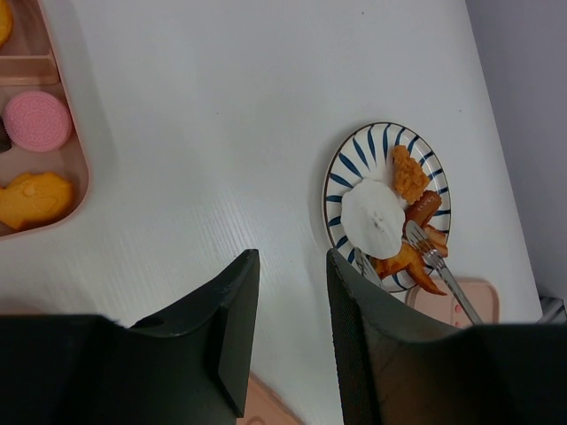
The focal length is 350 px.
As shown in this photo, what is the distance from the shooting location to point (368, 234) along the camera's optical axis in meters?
0.40

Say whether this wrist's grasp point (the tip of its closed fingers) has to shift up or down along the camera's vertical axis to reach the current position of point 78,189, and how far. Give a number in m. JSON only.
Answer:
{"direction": "up", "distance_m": 0.037}

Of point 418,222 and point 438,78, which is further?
point 438,78

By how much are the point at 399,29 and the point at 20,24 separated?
410 mm

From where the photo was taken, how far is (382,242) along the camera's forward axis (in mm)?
398

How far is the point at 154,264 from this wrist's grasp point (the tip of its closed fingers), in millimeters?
192

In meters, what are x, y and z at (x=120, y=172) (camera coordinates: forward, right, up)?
(0.289, -0.141, 0.034)

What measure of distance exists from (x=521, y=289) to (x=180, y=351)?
65.3 cm

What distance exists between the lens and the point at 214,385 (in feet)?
0.23

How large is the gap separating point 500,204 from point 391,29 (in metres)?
0.32

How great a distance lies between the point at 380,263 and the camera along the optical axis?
0.39 m

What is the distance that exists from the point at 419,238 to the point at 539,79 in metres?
0.33

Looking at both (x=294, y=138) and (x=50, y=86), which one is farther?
(x=294, y=138)

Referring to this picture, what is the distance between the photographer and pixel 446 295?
0.46 m

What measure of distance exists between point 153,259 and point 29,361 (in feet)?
0.93

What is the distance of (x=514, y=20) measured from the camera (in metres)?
0.51

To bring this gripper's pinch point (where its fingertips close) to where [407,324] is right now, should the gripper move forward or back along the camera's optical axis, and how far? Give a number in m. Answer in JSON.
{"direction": "back", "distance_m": 0.078}

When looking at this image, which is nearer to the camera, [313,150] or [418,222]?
[313,150]

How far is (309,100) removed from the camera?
38.0cm

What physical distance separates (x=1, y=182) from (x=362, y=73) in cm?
37.4

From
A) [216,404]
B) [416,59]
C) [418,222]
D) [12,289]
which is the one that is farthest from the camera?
[416,59]

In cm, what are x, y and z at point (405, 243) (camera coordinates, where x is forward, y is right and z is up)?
(41.2, 14.0, -3.7)

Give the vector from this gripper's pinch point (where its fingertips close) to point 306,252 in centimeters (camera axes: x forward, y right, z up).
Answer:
(22.1, 1.8, -2.3)

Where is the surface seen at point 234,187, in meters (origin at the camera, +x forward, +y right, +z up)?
(0.336, -0.052, 0.025)

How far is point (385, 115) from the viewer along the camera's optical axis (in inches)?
17.05

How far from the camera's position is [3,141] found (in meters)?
0.24

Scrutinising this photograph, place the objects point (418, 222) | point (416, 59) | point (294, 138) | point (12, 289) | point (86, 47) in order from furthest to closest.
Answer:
point (416, 59) → point (418, 222) → point (294, 138) → point (86, 47) → point (12, 289)
